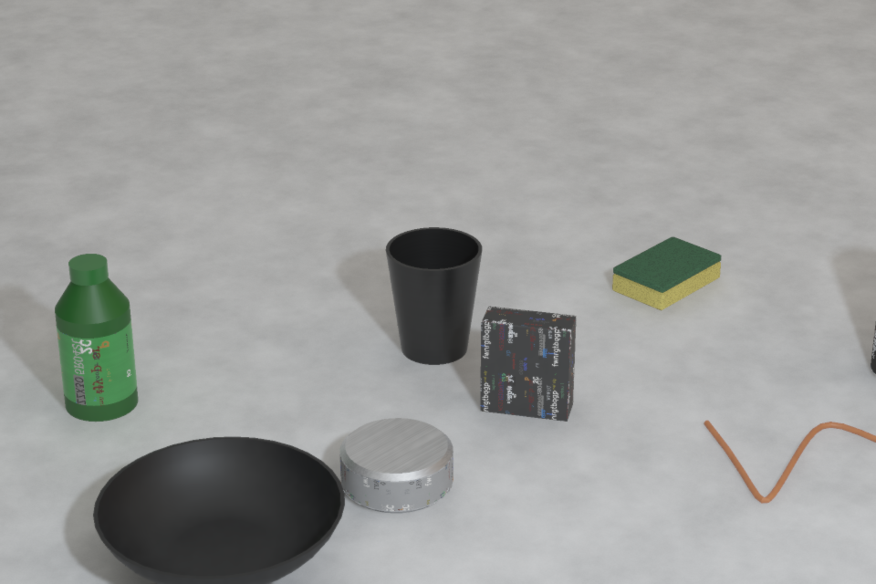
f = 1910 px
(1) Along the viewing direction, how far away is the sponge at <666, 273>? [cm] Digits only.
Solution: 170
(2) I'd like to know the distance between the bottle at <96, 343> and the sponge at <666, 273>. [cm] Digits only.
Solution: 52
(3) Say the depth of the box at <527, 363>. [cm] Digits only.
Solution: 151
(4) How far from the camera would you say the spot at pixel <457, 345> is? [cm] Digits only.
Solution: 160
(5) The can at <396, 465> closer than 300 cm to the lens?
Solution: Yes
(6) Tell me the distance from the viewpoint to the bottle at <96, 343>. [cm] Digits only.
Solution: 149
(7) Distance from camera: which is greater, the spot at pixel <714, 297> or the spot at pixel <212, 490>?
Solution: spot at pixel <714, 297>
